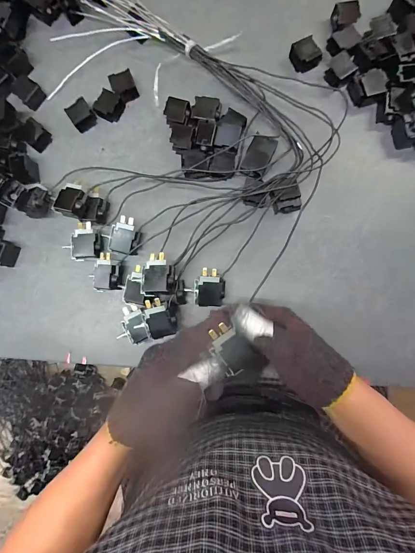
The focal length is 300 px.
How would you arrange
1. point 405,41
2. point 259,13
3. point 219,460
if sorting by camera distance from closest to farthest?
point 219,460 → point 405,41 → point 259,13

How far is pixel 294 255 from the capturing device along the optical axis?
468mm

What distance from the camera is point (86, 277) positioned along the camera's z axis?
0.48 m

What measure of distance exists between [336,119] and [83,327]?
0.52 metres

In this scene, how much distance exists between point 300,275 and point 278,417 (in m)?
0.21

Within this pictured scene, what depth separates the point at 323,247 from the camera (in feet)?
1.52

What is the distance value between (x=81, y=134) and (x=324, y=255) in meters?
0.45

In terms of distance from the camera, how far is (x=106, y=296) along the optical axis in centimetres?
47.8

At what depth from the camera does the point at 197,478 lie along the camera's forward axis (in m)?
0.27

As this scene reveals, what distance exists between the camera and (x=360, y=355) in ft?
1.51

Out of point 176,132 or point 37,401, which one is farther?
point 37,401

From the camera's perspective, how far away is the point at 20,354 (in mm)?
488

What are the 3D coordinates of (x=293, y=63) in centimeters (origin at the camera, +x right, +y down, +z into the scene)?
(14.0, -34.8, 48.6)

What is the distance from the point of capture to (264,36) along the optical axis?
49.7 centimetres

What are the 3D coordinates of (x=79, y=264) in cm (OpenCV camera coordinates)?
(-20.7, -1.9, 48.2)

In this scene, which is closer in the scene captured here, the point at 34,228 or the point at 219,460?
the point at 219,460

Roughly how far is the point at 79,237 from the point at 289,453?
1.307ft

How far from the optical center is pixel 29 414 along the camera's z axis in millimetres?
1051

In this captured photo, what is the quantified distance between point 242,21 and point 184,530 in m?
0.69

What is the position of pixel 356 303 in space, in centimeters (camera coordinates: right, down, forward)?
(23.2, 4.2, 46.4)

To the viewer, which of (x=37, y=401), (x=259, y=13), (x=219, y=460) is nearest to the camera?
(x=219, y=460)

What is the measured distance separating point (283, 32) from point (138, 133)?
299mm
